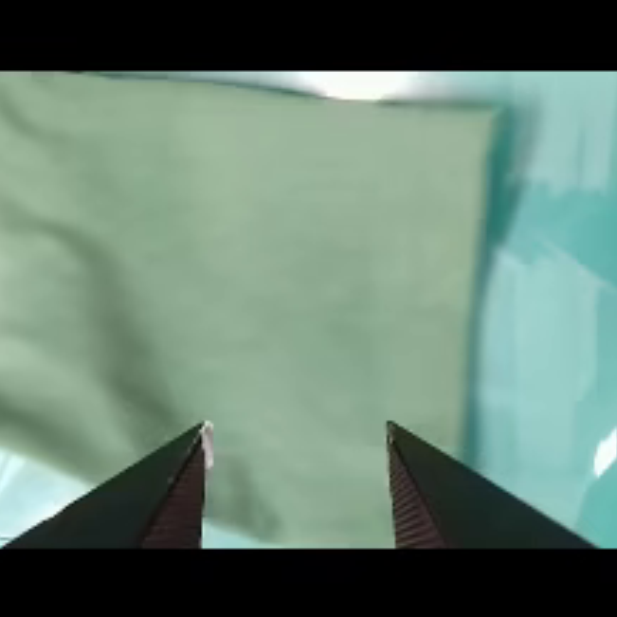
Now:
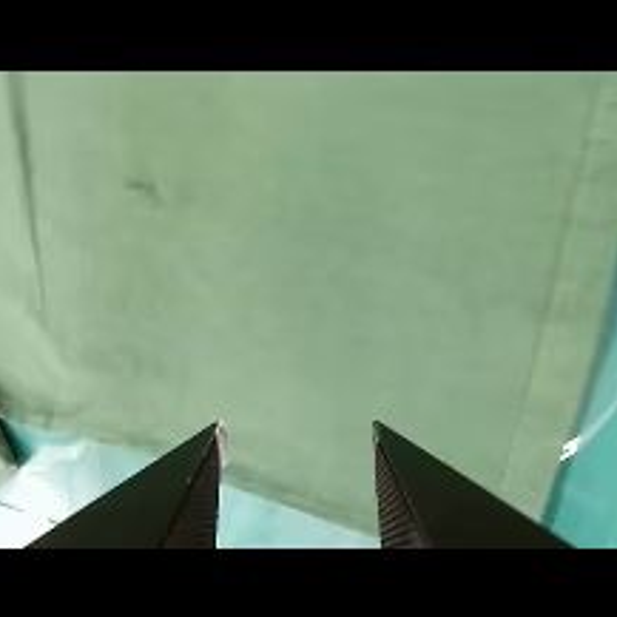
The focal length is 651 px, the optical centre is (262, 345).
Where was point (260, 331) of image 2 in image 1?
[303, 306]
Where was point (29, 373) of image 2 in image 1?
[45, 391]
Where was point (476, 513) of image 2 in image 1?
on the gripper
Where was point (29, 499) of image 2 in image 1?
hidden
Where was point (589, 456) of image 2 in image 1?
out of view
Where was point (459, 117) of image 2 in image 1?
out of view
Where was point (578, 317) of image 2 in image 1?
out of view
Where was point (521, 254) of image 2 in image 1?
out of view
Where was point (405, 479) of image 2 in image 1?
on the gripper
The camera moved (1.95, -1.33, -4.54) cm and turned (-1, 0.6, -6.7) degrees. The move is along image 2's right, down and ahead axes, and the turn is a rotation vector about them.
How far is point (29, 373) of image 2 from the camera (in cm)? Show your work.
Match in image 1: (45, 391)
Lens distortion: small
With the camera's turn undone = (45, 391) rotated by (1, -0.6, 6.7) degrees = (34, 354)
Parallax in y = 354 - 373 = -19 px
Pixels from centre = 354 - 345 = 9 px
Depth = (focal length · move down - pixels from centre · move ahead) / parallax = (651 · (-1.33) - 9 · (-4.54)) / (-19) = (-865.83 - (-40.86)) / (-19) = -824.97 / (-19) = 43.4 cm
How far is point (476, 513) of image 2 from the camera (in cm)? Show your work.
Match in image 1: it moves with the camera, so can't triangulate
Depth ≈ 12.0 cm
